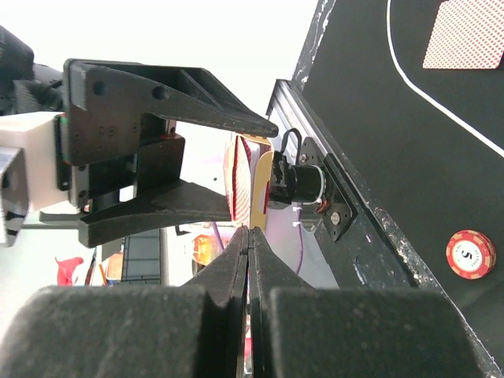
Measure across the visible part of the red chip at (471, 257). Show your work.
Real size: about 4.3 cm
Endpoints: (471, 230), (471, 279)
Size in pixels = 279 - 230 = 49 px
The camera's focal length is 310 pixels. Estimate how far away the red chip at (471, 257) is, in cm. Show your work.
Depth = focal length * real size / size in pixels = 310 * 4.3 / 49 = 27.2 cm
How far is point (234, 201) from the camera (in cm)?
21.5
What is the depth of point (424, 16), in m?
0.335
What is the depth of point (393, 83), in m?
0.378
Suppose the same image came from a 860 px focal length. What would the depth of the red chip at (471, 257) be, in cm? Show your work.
Depth = focal length * real size / size in pixels = 860 * 4.3 / 49 = 75.5 cm
